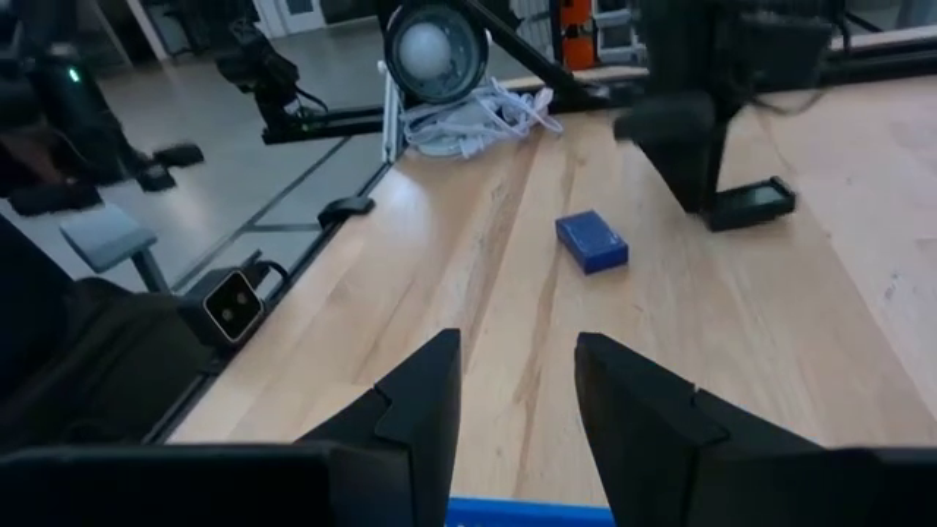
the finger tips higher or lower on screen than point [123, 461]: higher
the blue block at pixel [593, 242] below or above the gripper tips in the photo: above
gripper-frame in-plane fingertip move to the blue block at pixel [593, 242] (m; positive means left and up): [-0.08, -0.05]
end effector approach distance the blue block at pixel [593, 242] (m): 0.25
